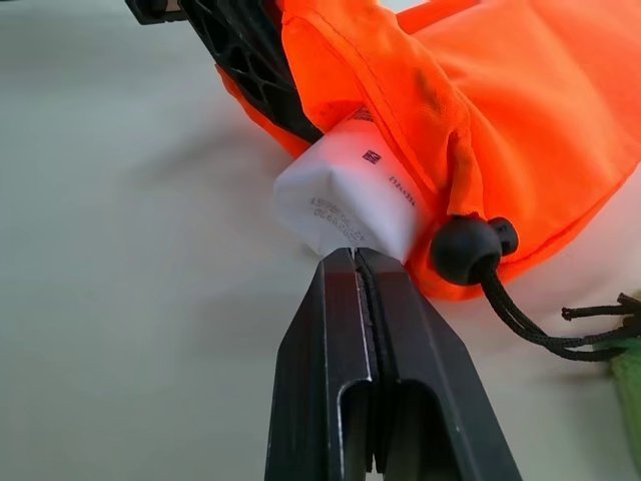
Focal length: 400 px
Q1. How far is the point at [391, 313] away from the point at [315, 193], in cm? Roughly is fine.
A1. My estimate is 5 cm.

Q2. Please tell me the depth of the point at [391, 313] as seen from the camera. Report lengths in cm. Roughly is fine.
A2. Estimated at 7 cm.

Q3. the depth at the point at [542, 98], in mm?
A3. It's 116 mm away.

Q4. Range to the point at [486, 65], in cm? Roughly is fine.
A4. Its depth is about 12 cm.

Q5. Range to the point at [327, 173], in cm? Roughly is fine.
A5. Looks like 10 cm.

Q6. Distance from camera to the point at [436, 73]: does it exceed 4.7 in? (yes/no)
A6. no

